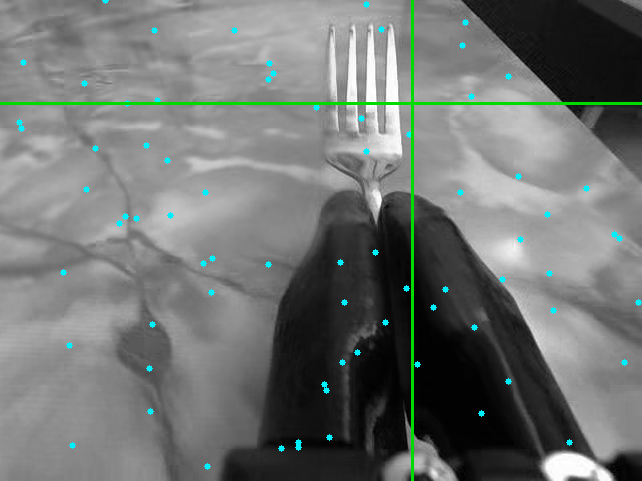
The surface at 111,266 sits 5.2 inches from the camera.
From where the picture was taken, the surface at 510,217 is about 5.6 inches away.
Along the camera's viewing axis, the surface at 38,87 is 9.2 inches out.
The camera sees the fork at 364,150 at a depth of 5.6 inches.
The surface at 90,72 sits 10.0 inches from the camera.
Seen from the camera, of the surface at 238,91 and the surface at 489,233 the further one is the surface at 238,91.
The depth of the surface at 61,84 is 9.3 inches.
